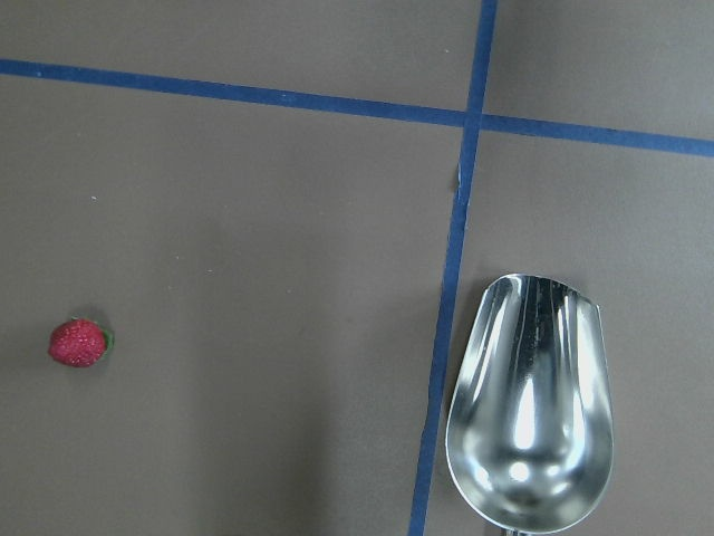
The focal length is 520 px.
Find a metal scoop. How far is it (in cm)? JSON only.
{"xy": [529, 429], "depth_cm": 31.6}
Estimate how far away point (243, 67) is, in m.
0.334
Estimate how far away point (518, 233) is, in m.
0.331
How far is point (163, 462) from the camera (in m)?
0.347
